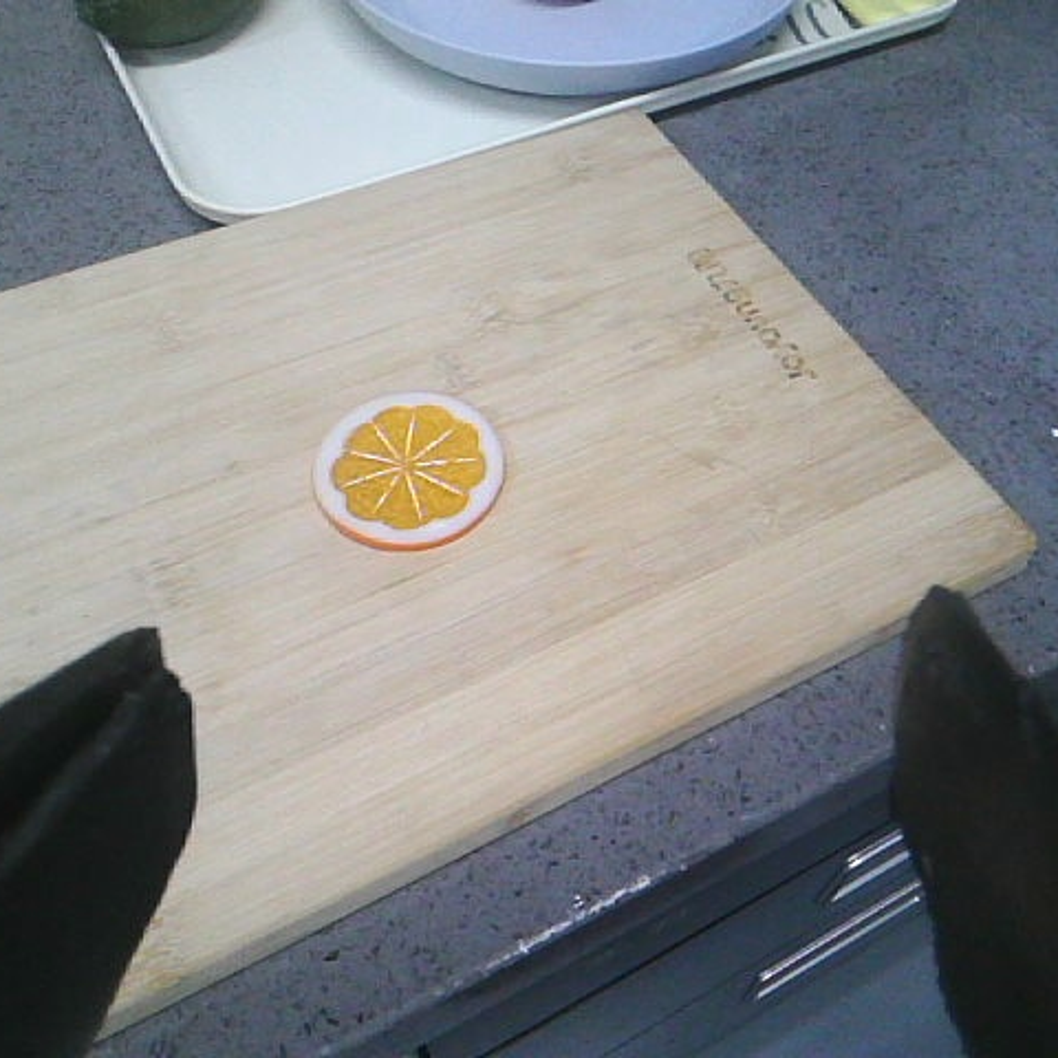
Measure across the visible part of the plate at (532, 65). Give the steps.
Real span ≈ 15.2 cm
Edge pixels: (397, 47), (754, 47)
Span in pixels = 754 − 397 = 357 px
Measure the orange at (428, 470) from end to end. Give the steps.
Real span ≈ 5.7 cm
Edge pixels: (314, 470), (503, 470)
Span in pixels = 503 − 314 = 189 px
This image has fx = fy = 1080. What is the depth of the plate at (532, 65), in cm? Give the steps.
Distance from the camera = focal length × real span / span in pixels = 1080 × 15.2 / 357 = 46.0 cm
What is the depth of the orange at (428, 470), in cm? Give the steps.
Distance from the camera = focal length × real span / span in pixels = 1080 × 5.7 / 189 = 32.6 cm
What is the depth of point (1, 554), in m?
0.308
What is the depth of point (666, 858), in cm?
27.4
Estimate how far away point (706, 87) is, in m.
0.462
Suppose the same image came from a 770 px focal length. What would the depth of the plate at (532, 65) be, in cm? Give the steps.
Distance from the camera = focal length × real span / span in pixels = 770 × 15.2 / 357 = 32.8 cm
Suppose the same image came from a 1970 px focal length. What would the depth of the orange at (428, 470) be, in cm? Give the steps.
Distance from the camera = focal length × real span / span in pixels = 1970 × 5.7 / 189 = 59.4 cm
